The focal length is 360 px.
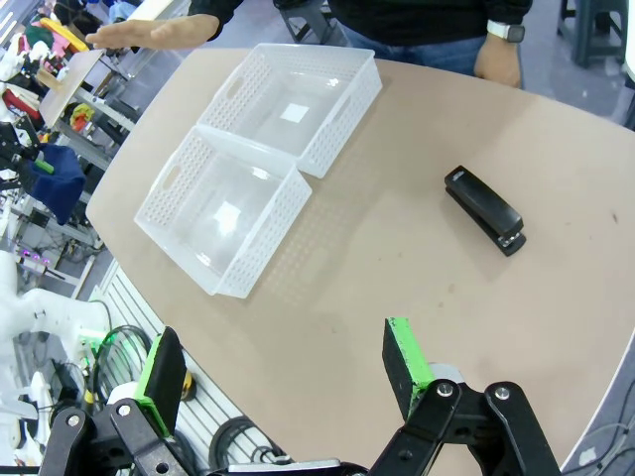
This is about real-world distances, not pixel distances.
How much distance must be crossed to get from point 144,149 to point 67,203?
0.50 metres

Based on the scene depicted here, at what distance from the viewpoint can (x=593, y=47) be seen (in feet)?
3.69

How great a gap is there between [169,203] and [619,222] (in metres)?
0.72

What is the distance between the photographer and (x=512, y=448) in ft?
0.24

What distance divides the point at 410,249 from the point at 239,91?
462mm

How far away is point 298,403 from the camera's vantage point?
0.43 metres

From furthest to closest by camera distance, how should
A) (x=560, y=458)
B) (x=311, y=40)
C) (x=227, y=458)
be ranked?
(x=311, y=40), (x=227, y=458), (x=560, y=458)

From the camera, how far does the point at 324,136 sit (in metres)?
0.49

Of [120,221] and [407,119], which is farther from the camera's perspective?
[120,221]

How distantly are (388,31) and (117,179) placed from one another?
762 millimetres

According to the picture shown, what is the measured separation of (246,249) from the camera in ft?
1.52

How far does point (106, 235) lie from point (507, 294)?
2.805 ft

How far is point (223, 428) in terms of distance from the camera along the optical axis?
612 mm

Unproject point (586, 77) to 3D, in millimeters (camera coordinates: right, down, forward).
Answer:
(1275, -795, 1231)

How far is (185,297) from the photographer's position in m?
0.59

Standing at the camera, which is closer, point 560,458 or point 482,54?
point 560,458

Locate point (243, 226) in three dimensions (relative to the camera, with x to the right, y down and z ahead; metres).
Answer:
(-0.120, -0.031, 0.574)

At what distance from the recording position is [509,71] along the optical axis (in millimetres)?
482

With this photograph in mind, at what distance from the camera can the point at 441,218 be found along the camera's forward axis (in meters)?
0.43

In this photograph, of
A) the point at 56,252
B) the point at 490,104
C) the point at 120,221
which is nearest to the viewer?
the point at 490,104

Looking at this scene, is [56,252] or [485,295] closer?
[485,295]

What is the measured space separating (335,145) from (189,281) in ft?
1.09

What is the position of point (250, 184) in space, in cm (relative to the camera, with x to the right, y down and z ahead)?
(-11.4, -10.3, 60.0)
